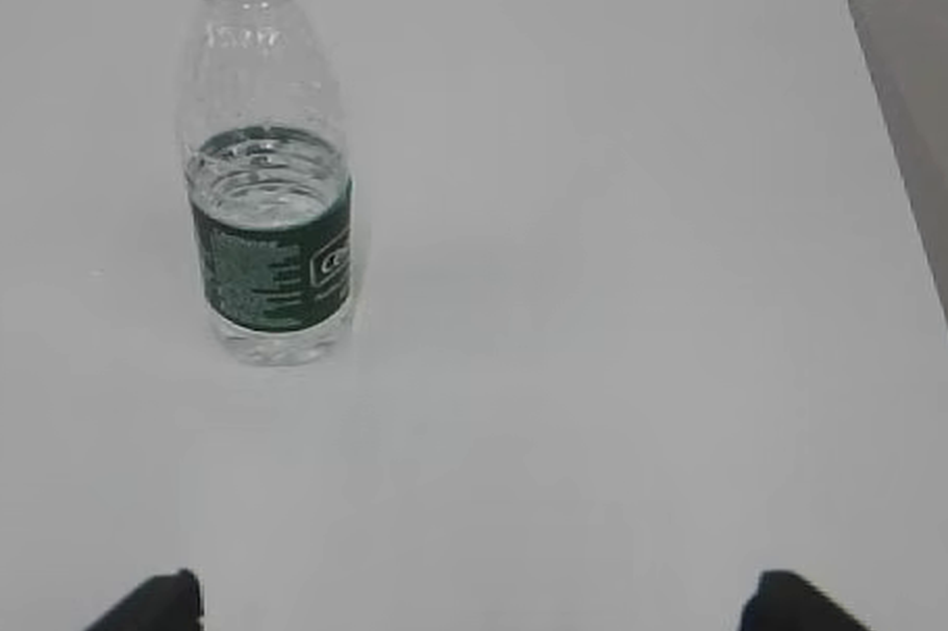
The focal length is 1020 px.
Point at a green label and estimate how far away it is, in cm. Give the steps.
Position in the image: (269, 280)
Edge pixels: (202, 273), (349, 255)
Span in the image = sqrt((349 - 202)^2 + (273 - 255)^2) = 148 px
Real span: about 5.6 cm
Distance = focal length * real span / span in the image = 1020 * 5.6 / 148 = 38.6 cm
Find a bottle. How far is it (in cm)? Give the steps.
Position in the image: (259, 96)
Edge pixels: (182, 155), (342, 136)
Span in the image = sqrt((342 - 182)^2 + (155 - 136)^2) = 161 px
Real span: about 5.5 cm
Distance = focal length * real span / span in the image = 1020 * 5.5 / 161 = 34.8 cm
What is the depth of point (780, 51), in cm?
59.7
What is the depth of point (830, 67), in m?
0.592
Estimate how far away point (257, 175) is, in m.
0.351
